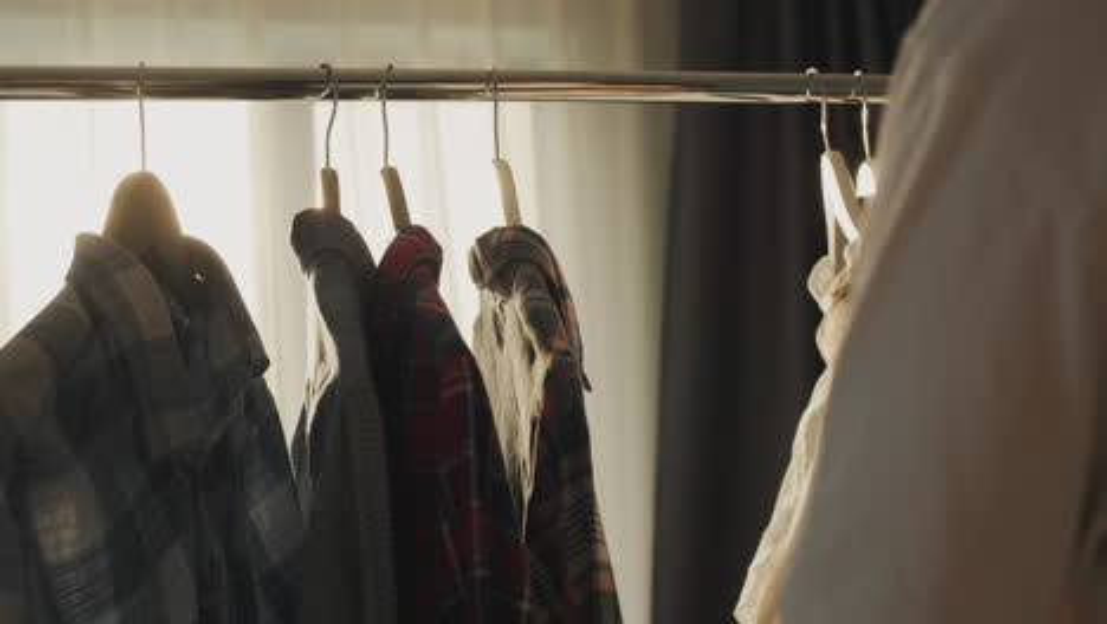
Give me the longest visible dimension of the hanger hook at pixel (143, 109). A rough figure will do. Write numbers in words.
Eight centimetres.

